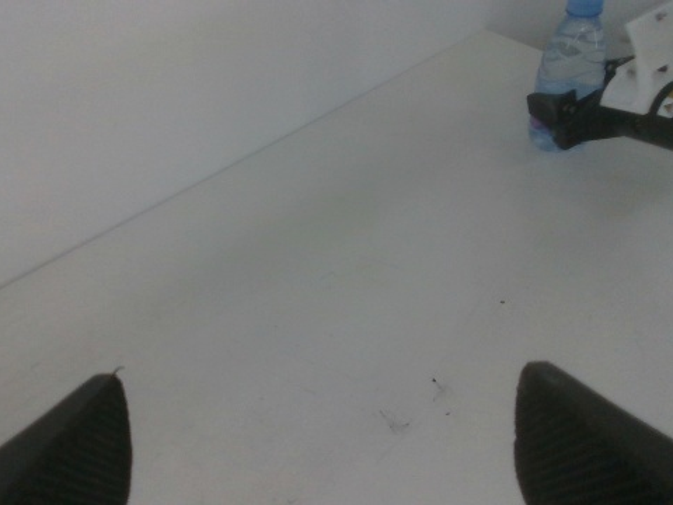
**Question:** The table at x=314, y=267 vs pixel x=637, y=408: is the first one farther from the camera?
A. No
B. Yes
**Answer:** B.

